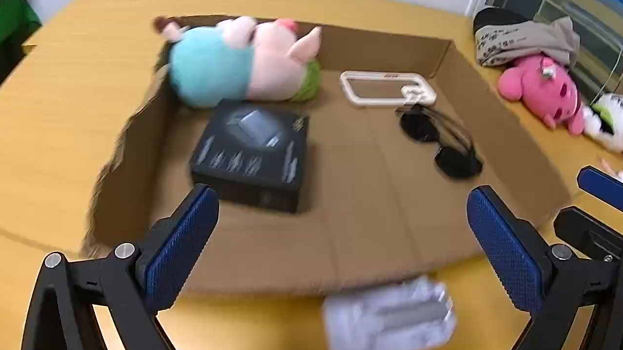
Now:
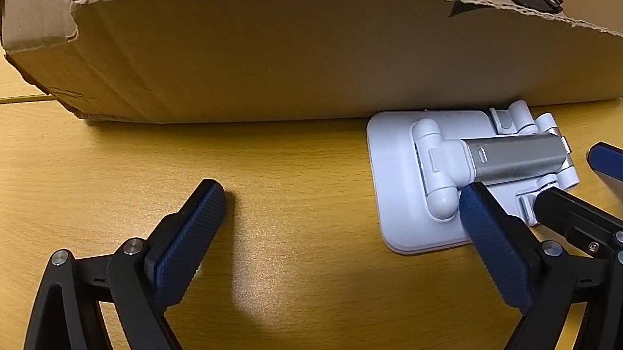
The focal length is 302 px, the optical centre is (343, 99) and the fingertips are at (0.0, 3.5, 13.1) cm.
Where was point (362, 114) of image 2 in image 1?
[319, 296]
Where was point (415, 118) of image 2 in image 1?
[350, 298]
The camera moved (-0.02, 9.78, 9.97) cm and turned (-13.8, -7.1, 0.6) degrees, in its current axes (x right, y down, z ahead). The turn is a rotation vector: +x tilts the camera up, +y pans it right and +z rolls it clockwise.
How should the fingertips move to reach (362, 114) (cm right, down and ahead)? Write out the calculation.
Same point in image 1: (319, 296)
Lens distortion: too large to triangulate
Depth by eye ≈ 13.7 cm
Right of the camera = (x - centre x) · depth / focal length = (362 - 343) · 13.7 / 302 = 0.9 cm
Down from the camera = (y - centre y) · depth / focal length = (114 - 99) · 13.7 / 302 = 0.7 cm
From the fingertips = (right, down, depth) - fingertips = (0.9, 0.7, 13.7) - (0.0, 3.5, 13.1) = (0.9, -2.8, 0.6) cm
Between the fingers? no
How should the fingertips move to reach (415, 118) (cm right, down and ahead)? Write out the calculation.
Same point in image 1: (350, 298)
Lens distortion: too large to triangulate
Depth by eye ≈ 13.1 cm
Right of the camera = (x - centre x) · depth / focal length = (415 - 343) · 13.1 / 302 = 3.1 cm
Down from the camera = (y - centre y) · depth / focal length = (118 - 99) · 13.1 / 302 = 0.8 cm
From the fingertips = (right, down, depth) - fingertips = (3.1, 0.8, 13.1) - (0.0, 3.5, 13.1) = (3.1, -2.7, 0.0) cm
Between the fingers? no
